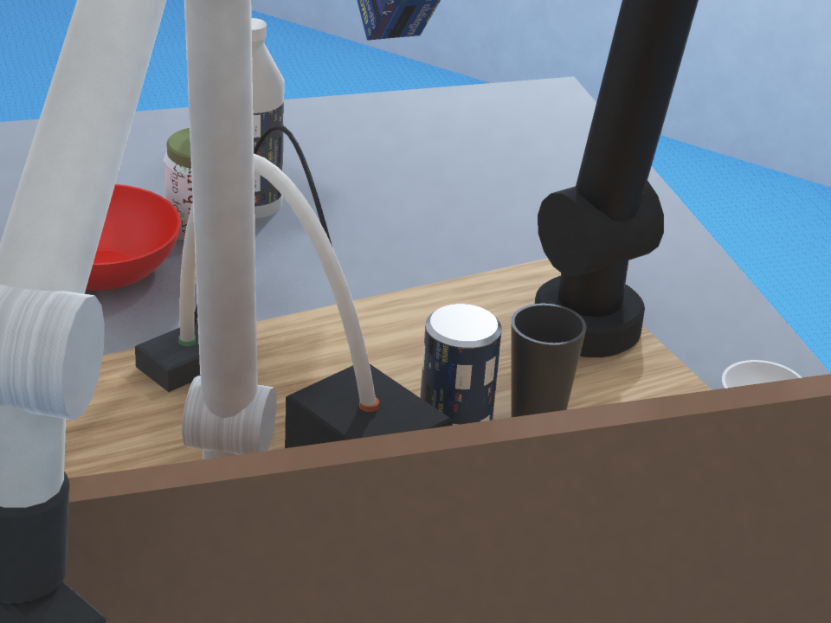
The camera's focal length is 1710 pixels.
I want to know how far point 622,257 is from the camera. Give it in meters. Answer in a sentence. Relative to the camera, point 622,257 sits at a depth of 1.61m.
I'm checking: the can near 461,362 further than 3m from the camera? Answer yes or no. no
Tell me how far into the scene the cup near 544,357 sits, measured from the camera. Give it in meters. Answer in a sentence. The distance from the camera to the cup near 544,357 is 1.48m.
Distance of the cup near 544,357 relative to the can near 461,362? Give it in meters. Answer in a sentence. Measured point to point, the can near 461,362 and the cup near 544,357 are 0.08m apart.
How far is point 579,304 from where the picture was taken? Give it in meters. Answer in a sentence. The range from the camera to point 579,304 is 1.65m.
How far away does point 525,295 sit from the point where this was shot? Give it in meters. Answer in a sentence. The estimated depth of point 525,295 from the camera is 1.74m.
